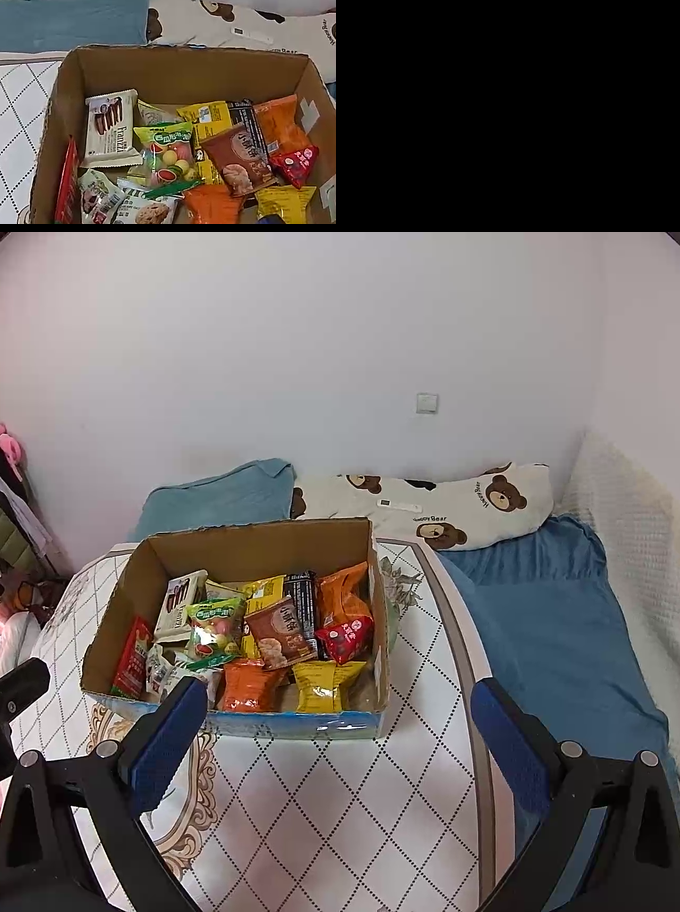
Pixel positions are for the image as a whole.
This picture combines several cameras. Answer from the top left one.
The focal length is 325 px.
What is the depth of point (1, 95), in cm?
52.8
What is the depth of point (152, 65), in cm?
45.0
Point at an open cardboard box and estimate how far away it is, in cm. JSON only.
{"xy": [186, 66], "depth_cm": 44.5}
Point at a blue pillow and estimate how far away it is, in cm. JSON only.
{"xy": [64, 16], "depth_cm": 121.8}
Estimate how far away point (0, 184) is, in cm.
42.0
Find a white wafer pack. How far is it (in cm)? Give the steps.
Location: (109, 127)
Edge pixels: (86, 130), (133, 127)
Size in pixels = √((133 - 86)² + (130 - 127)²) = 47 px
True size ≈ 6.6 cm
Distance from the camera = focal length × true size / size in pixels = 325 × 6.6 / 47 = 45.6 cm
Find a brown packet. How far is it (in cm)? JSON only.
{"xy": [239, 158], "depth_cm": 39.8}
